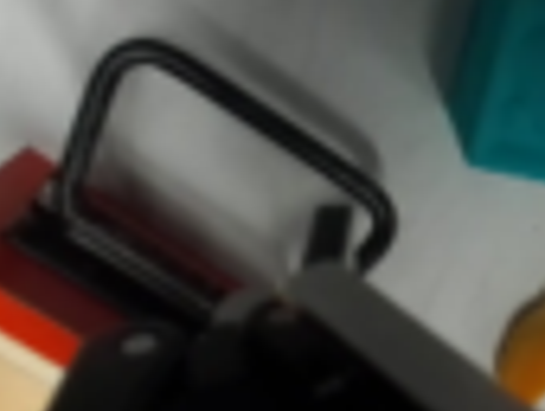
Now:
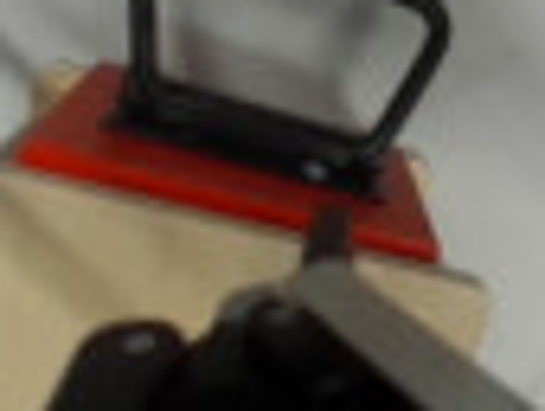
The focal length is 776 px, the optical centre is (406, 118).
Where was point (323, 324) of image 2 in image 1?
on the gripper
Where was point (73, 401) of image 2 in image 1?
on the gripper
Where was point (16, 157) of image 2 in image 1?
moved
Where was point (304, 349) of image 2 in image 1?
on the gripper
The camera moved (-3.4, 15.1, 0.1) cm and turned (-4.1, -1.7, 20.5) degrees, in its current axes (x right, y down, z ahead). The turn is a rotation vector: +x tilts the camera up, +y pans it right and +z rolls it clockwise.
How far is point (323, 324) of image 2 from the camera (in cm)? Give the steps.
Same point in image 1: it moves with the camera, so can't triangulate
Depth by eye ≈ 10.0 cm
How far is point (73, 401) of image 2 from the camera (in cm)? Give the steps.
Same point in image 1: it moves with the camera, so can't triangulate
Depth by eye ≈ 9.0 cm
